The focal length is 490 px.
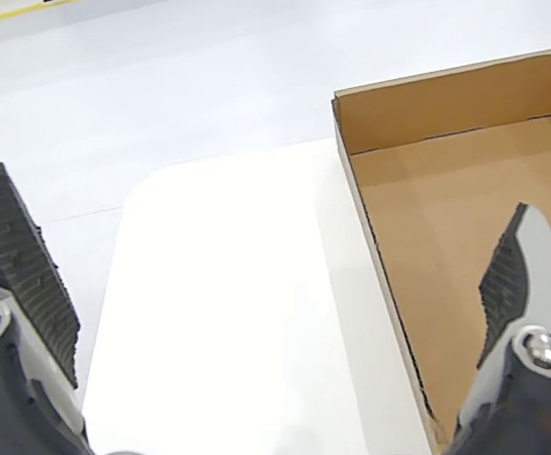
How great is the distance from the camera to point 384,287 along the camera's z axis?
11.38 inches

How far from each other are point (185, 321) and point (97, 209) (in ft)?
4.028

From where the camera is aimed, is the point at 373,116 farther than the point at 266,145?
No

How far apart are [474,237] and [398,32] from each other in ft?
5.461

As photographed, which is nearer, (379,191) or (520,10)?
(379,191)

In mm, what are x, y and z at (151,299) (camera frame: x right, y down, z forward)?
(-93, 54, 365)

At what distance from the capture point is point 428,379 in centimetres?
30.1

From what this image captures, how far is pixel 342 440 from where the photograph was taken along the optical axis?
28.9 cm

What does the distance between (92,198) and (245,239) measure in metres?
1.248

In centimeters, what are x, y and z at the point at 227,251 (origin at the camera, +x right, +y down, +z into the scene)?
(-3.8, 1.8, 38.6)

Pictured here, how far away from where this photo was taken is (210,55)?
1.913 m

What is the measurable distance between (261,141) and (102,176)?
0.535 meters

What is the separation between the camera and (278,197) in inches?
16.25

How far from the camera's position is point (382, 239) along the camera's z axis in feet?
1.210

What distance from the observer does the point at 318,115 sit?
1571 millimetres

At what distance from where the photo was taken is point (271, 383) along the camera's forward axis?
0.315m

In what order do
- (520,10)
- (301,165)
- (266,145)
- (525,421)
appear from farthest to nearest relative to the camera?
(520,10)
(266,145)
(301,165)
(525,421)

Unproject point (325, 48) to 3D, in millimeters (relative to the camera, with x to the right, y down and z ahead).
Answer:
(192, -688, 1816)

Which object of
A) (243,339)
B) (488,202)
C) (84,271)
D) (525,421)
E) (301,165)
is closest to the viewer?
(525,421)

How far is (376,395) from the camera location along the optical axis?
0.302 metres

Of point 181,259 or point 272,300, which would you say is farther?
point 181,259

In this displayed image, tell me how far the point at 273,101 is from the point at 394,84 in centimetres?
132.1

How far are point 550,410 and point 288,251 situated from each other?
302mm
